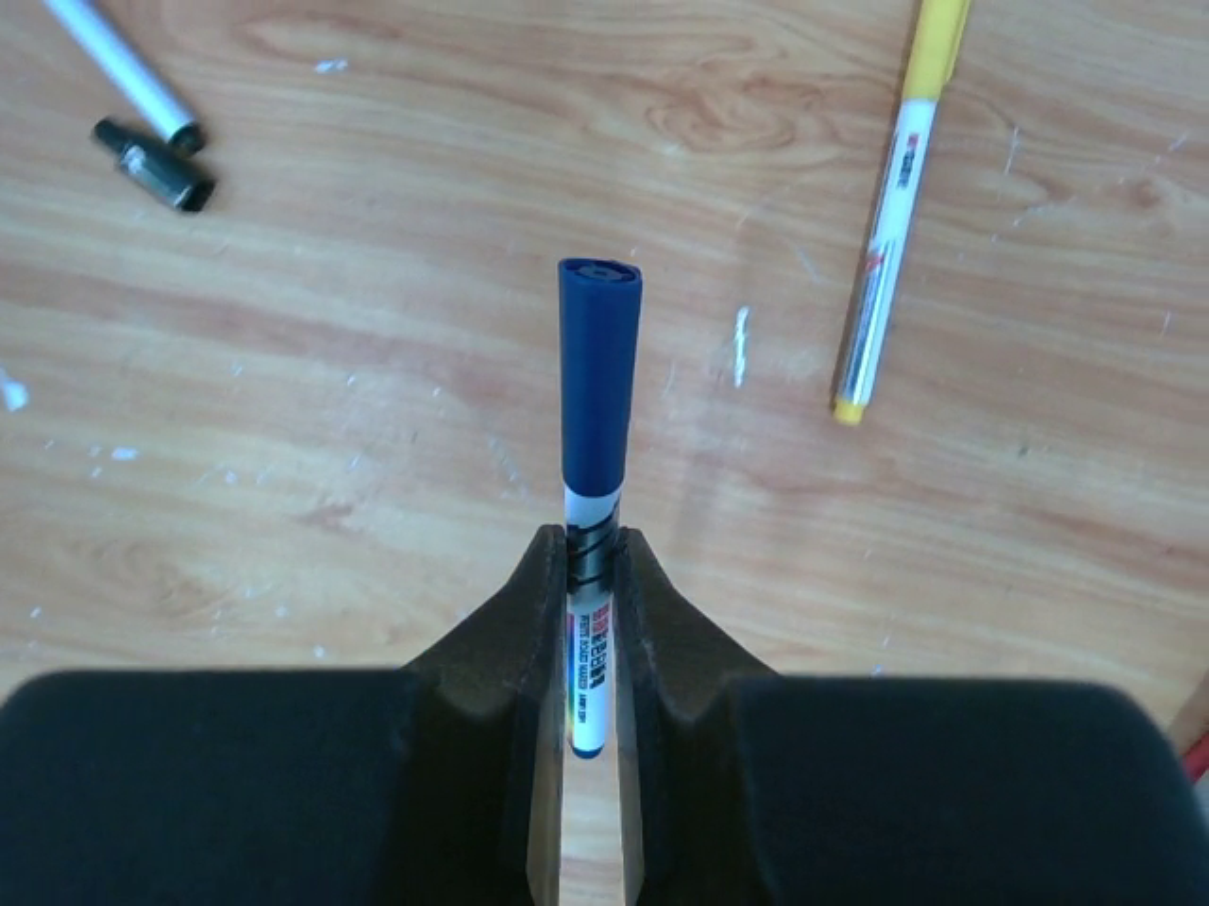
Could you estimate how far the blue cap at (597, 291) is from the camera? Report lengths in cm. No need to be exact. 10
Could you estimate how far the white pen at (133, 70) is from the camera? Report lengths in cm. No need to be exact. 22
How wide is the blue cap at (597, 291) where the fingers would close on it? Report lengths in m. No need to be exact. 0.01
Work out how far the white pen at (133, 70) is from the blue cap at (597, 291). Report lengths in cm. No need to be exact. 20
